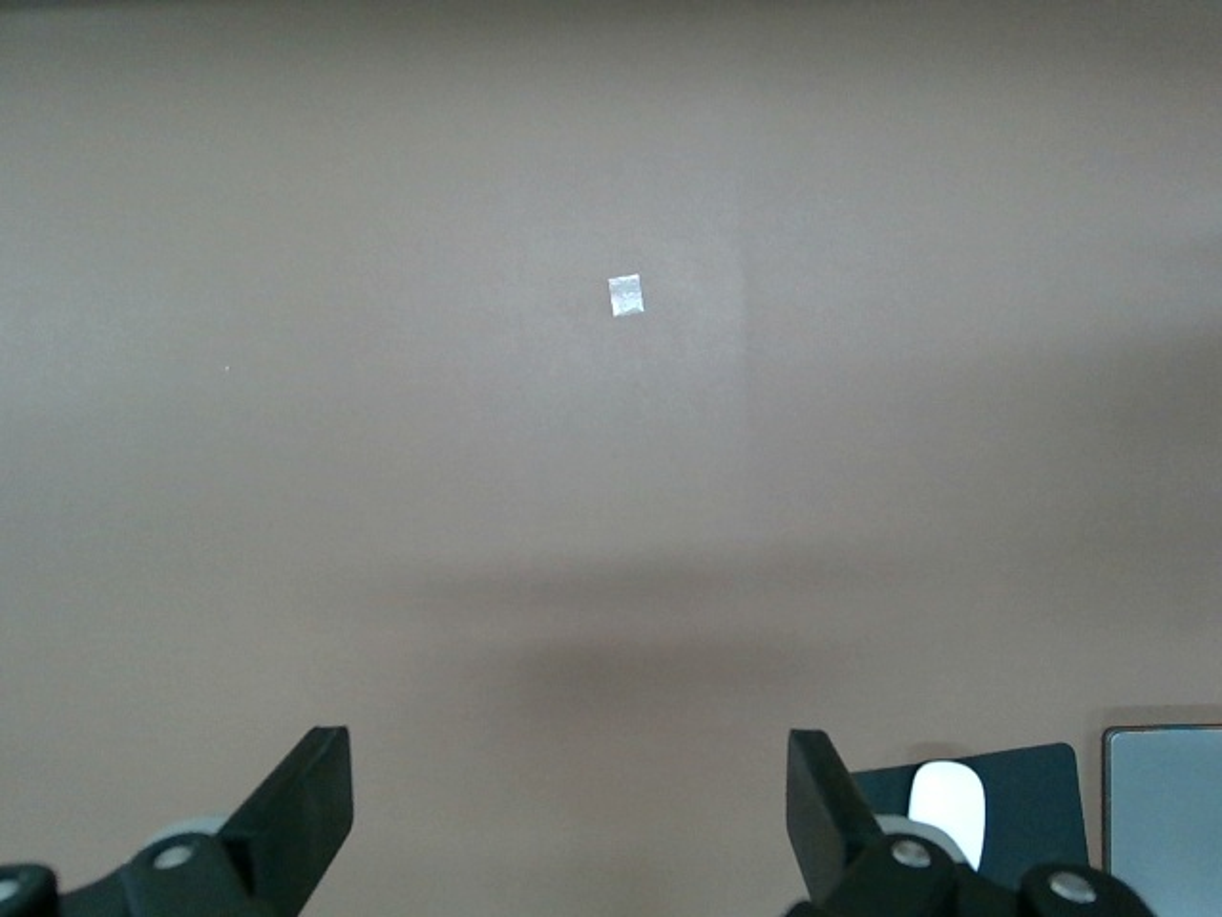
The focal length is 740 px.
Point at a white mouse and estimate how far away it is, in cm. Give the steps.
Position in the image: (948, 791)
Edges: (910, 807), (984, 817)
Size in the image = sqrt((984 - 910)**2 + (817 - 807)**2) = 75 px
Physical size ~ 5.8 cm
Depth = focal length * physical size / size in the image = 740 * 5.8 / 75 = 57.2 cm
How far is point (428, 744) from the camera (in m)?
0.618
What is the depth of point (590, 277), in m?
0.574
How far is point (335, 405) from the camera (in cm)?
59.2
